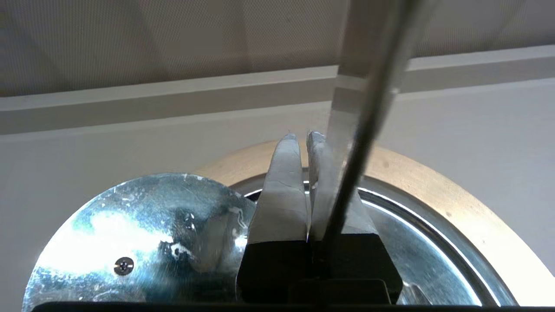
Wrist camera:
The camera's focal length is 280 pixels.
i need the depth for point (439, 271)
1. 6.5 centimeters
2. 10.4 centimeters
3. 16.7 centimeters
3.
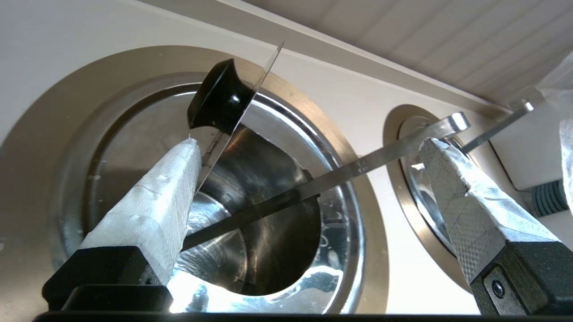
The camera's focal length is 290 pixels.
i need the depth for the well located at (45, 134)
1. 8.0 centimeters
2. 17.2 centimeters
2.
